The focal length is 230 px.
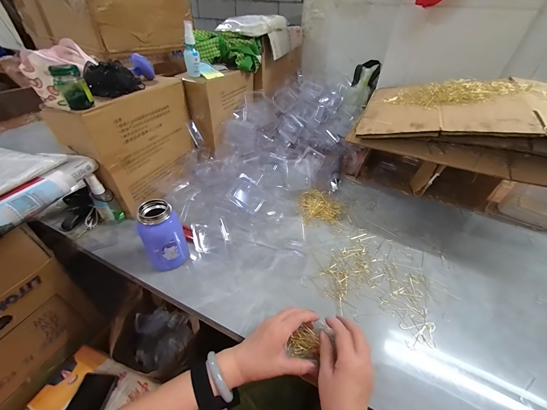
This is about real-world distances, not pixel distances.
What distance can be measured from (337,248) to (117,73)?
609mm

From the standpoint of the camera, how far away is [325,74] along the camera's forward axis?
1.030 metres

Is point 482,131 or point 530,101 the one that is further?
point 530,101

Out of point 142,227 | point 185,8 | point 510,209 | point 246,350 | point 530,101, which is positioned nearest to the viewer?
point 246,350

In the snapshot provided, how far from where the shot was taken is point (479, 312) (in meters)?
0.440

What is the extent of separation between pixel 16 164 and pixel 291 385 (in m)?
0.712

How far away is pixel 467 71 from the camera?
2.508 feet

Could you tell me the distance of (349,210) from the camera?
658 millimetres

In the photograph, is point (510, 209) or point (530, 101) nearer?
point (530, 101)

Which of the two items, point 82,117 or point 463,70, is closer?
point 82,117

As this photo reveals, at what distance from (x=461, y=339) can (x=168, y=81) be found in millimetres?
836

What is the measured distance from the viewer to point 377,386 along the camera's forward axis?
34.0 cm

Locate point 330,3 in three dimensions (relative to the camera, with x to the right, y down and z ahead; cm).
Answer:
(22.2, -78.1, 89.4)

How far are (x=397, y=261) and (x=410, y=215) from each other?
0.209 meters

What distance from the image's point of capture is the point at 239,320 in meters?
0.411

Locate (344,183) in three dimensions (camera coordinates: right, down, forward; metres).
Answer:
(0.235, -0.072, 0.767)

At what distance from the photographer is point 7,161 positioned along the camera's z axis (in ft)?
1.485

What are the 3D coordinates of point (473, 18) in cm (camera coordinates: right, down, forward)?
(59.6, -55.4, 68.6)

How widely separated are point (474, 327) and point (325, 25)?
3.599 ft

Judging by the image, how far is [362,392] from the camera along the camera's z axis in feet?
0.987

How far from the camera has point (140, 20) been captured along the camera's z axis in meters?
0.702

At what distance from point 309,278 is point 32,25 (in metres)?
1.253

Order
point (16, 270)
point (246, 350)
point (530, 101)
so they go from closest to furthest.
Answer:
point (246, 350) < point (16, 270) < point (530, 101)
